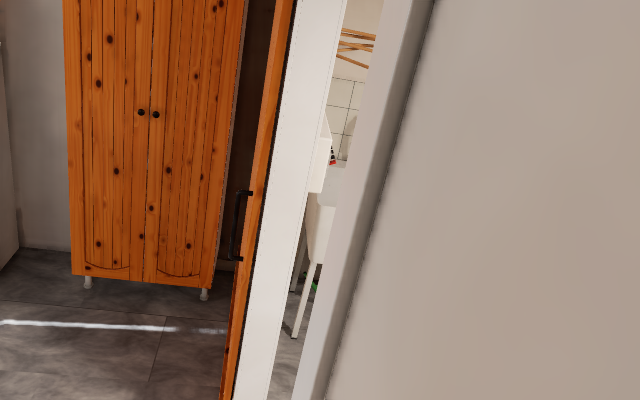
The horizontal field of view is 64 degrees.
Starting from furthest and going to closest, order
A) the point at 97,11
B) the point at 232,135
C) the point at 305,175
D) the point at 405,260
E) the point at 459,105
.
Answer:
the point at 232,135, the point at 97,11, the point at 305,175, the point at 405,260, the point at 459,105

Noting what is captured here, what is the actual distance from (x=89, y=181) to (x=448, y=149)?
8.162ft

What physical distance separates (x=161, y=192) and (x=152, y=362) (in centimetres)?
82.6

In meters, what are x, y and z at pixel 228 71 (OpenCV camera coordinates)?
(-0.400, -0.561, 2.222)

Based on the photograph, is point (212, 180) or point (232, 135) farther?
point (232, 135)

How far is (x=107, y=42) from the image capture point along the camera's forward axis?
7.013ft

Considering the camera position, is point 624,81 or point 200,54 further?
point 200,54

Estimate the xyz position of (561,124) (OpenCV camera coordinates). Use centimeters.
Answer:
(6.8, -2.1, 14.3)

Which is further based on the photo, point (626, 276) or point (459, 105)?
point (459, 105)

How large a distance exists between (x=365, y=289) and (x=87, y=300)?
9.175ft

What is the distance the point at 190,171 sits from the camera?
95.96 inches

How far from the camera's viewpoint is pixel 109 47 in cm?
214.7

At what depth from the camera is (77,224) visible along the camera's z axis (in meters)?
2.517

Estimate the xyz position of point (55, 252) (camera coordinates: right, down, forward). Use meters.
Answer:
(-1.593, 0.316, 3.064)

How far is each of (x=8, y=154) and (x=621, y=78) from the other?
10.209ft

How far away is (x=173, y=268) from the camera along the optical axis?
2688 millimetres

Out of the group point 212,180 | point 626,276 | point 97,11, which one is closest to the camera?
point 626,276

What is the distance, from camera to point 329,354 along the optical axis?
37.4 centimetres

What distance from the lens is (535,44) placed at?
0.531 feet

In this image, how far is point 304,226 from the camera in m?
3.130

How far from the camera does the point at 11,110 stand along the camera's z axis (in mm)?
2670

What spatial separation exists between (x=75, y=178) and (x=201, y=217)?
610mm

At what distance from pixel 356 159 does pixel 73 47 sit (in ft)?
7.102
